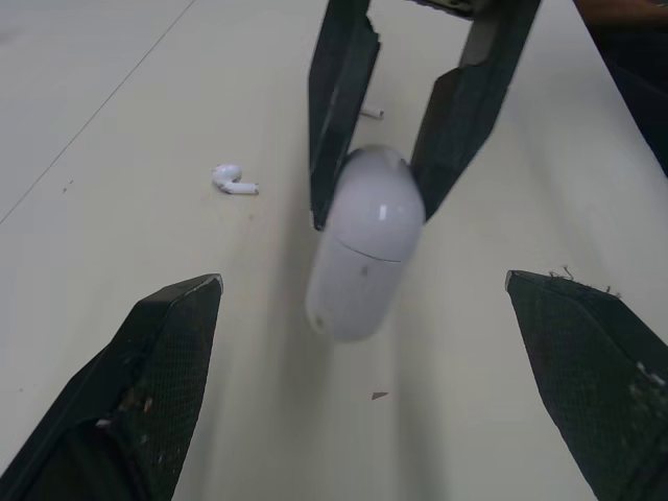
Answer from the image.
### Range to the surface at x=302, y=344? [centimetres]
18.5

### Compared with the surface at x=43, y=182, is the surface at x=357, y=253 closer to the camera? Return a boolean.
True

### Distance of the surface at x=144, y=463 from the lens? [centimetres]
6.1

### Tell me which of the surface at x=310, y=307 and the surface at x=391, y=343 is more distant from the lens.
surface at x=391, y=343

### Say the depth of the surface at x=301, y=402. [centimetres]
16.8

